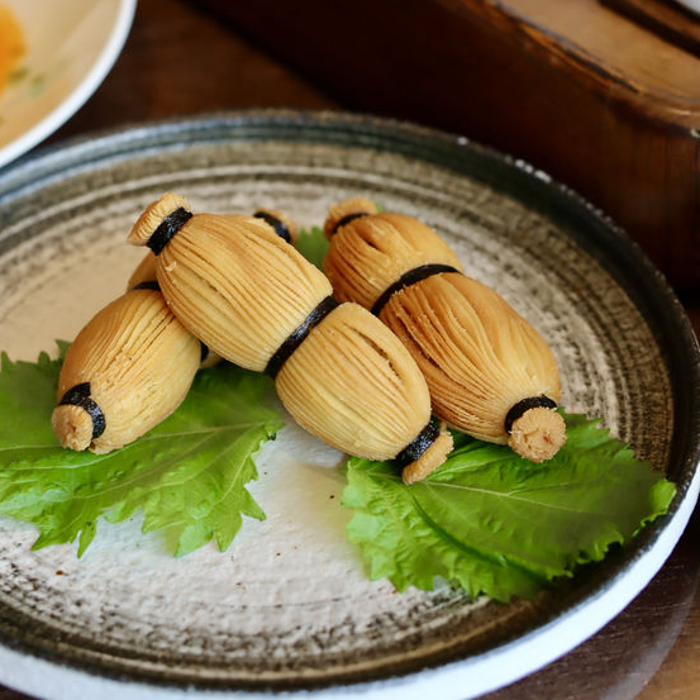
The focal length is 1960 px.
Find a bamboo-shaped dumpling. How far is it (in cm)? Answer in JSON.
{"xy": [294, 333], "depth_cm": 42.4}
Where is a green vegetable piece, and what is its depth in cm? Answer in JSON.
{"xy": [503, 514], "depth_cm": 41.8}
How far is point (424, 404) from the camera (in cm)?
41.8
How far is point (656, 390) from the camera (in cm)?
44.6
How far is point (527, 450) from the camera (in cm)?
41.9
